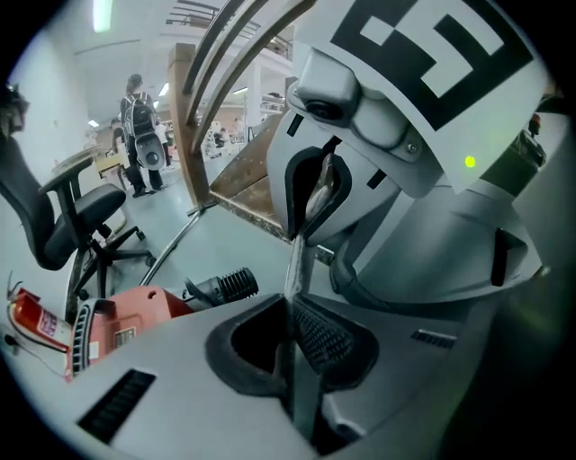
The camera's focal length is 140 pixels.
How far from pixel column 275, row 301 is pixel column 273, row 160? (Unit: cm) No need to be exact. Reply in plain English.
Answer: Straight-line distance, pixel column 273, row 160 to pixel column 275, row 301: 12 centimetres.
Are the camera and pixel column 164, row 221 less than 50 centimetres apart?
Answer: no
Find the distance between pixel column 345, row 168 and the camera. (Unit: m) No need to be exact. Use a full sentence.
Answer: The range from the camera to pixel column 345, row 168 is 0.10 metres.
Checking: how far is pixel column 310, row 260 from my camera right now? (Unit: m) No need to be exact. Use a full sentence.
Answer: In this image, the depth of pixel column 310, row 260 is roughly 0.14 metres.
